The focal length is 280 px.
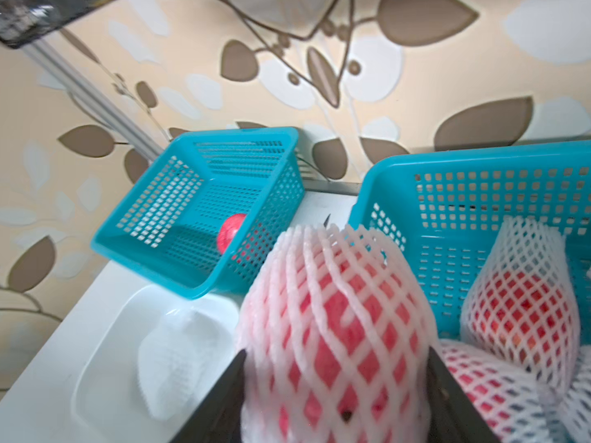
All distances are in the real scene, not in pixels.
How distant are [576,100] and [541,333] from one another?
0.191 meters

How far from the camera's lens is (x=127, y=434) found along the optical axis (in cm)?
39.9

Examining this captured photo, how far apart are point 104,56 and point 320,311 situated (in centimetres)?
63.8

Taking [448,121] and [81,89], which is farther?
[81,89]

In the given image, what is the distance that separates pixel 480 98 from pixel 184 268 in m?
0.496

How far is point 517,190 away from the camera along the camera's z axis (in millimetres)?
237

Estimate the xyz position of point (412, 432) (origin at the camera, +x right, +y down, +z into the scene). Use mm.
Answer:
(31, 52, 71)

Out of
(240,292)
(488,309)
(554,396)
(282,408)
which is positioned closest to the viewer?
(282,408)

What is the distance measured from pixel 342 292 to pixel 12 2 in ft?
0.871

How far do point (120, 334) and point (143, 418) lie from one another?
0.369 ft

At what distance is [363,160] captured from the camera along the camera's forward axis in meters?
0.404

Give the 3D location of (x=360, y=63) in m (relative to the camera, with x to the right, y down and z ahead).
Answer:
(0.071, -0.159, 0.283)

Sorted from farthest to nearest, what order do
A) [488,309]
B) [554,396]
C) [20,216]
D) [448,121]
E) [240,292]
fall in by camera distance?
1. [20,216]
2. [240,292]
3. [448,121]
4. [488,309]
5. [554,396]

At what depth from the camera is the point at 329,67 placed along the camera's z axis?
0.307 meters

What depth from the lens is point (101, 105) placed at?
680 millimetres

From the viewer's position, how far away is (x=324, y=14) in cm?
26.1

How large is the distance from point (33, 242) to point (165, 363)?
1.478ft

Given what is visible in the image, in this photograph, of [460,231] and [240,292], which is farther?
[240,292]

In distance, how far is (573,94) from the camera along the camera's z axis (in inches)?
8.07

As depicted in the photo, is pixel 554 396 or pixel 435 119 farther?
pixel 435 119

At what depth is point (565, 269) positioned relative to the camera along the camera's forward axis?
199 mm

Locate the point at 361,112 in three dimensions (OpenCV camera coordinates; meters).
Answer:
(0.086, -0.129, 0.336)

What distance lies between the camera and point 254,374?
3.07 inches
